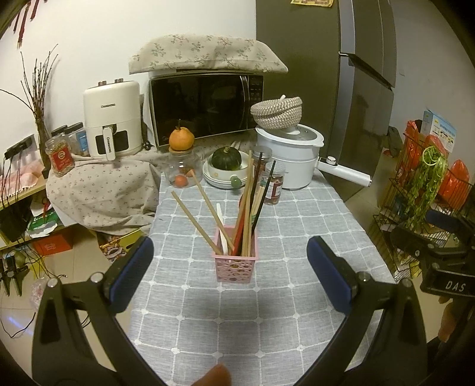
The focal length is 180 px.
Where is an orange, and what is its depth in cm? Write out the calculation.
Location: (182, 139)
Opposite edges: (181, 126), (181, 151)
Apparent size = 151 - 126 = 25 px
Physical size ≈ 7.7 cm
Distance from the camera = focal length * physical size / apparent size = 180 * 7.7 / 25 = 55.4 cm
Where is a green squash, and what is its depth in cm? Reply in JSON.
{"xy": [226, 159], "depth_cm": 58.1}
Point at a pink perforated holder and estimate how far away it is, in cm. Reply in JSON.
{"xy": [235, 265], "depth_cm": 29.4}
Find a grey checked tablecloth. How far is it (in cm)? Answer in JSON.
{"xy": [267, 312], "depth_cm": 27.7}
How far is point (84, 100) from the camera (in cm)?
45.0
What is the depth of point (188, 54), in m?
0.465
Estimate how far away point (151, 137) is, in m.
0.668
